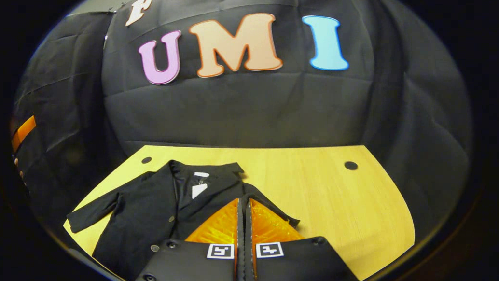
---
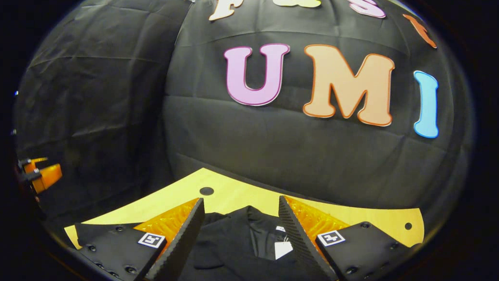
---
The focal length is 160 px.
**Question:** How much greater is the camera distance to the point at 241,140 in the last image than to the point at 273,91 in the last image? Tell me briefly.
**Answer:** Depth difference is 11.4 centimetres.

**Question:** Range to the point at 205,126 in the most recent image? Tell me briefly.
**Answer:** The point at 205,126 in the most recent image sits about 78.4 centimetres away.

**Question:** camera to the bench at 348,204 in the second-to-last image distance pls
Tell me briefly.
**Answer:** That's 33.0 centimetres.

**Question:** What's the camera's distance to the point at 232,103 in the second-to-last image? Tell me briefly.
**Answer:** I'd estimate 66.2 centimetres.

